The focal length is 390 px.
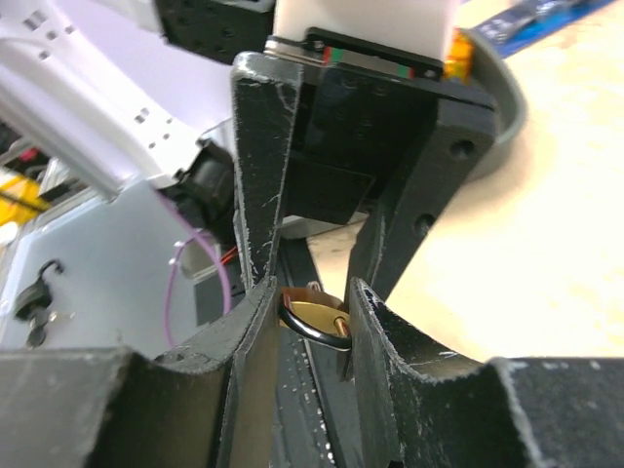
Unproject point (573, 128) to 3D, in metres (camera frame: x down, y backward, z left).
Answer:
(-0.128, -0.433, -0.290)

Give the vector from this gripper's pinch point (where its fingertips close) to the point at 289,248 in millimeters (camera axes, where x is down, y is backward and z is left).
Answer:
(-7, -353, 39)

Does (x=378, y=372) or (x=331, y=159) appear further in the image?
(x=331, y=159)

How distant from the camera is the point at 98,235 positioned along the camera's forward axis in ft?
2.265

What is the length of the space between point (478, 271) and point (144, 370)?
394 mm

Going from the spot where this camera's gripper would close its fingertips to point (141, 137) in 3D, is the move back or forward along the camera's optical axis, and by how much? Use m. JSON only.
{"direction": "forward", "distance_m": 0.230}

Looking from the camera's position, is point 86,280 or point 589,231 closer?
point 589,231

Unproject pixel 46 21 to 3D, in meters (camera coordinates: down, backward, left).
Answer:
(-0.185, -0.322, 0.232)

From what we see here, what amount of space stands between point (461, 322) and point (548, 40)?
1.403ft

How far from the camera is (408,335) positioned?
0.090m

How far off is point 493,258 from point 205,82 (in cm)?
55.7

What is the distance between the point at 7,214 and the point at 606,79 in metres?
2.080

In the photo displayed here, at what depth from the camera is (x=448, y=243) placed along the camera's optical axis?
417mm

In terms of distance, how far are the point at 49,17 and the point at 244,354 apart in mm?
391

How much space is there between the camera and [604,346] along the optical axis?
0.310 metres

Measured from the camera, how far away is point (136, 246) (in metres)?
0.628

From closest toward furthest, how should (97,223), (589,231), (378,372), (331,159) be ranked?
1. (378,372)
2. (331,159)
3. (589,231)
4. (97,223)

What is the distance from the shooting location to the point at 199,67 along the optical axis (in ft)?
2.128

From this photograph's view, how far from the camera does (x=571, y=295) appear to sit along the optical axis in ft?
1.117

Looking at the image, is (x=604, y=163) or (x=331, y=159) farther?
(x=604, y=163)

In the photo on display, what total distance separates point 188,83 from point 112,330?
0.424 meters

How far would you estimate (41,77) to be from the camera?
0.333 metres

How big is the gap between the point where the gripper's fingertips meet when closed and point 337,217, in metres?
0.058

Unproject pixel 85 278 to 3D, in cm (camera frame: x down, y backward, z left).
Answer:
(6.4, -63.6, 39.2)

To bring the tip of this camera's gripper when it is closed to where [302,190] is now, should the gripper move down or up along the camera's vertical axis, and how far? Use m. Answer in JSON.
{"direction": "up", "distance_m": 0.041}

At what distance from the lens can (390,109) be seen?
13.2 cm

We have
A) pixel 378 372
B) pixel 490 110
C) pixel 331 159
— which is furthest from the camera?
pixel 331 159
